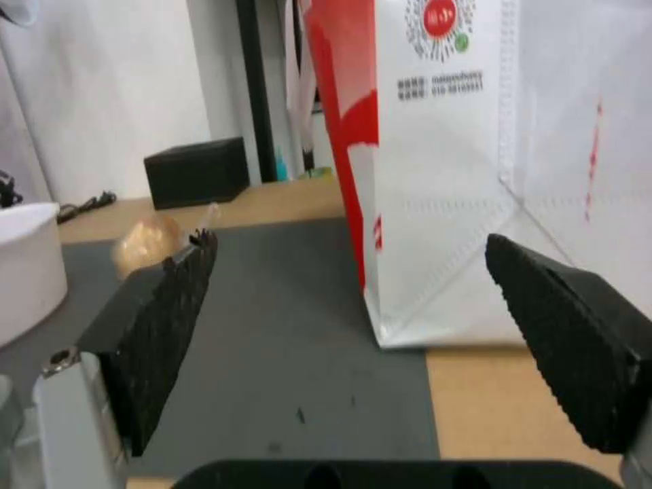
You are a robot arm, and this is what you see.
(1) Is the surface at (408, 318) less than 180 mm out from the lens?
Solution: No
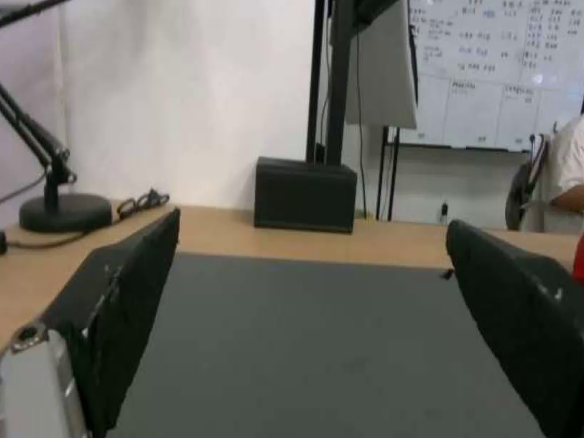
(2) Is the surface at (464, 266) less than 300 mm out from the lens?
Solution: Yes
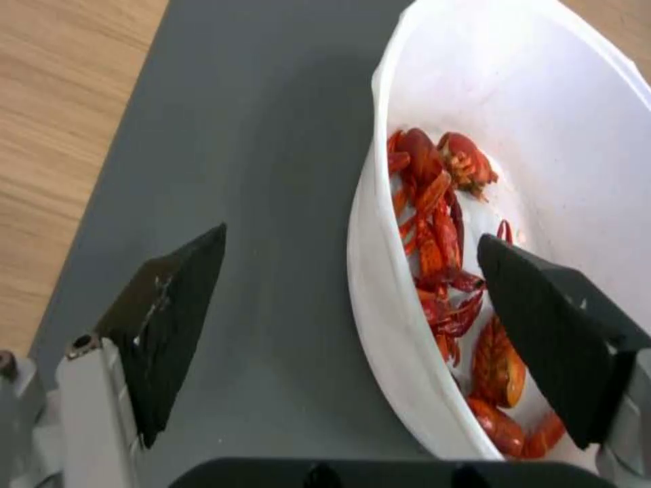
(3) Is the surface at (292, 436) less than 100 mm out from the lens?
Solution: No
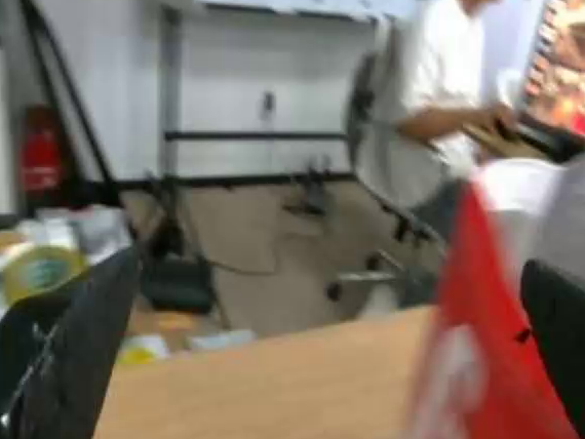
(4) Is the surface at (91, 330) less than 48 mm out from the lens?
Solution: No
